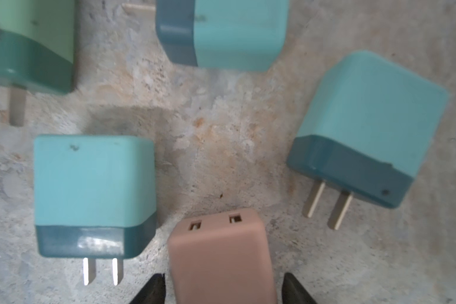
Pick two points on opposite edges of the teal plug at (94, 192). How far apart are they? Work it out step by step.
Actual size ≈ 4.4 cm
Endpoints: (94, 136), (95, 258)
Apparent size = √((95 - 94)² + (258 - 136)²) = 122 px
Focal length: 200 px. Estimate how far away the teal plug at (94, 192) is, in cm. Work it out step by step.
Distance = focal length · actual size / apparent size = 200 · 4.4 / 122 = 7.2 cm
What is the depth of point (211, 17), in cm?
6.7
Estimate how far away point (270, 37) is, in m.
0.070
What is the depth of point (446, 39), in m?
0.092
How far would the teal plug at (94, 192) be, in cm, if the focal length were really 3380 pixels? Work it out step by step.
Distance = focal length · actual size / apparent size = 3380 · 4.4 / 122 = 121.9 cm
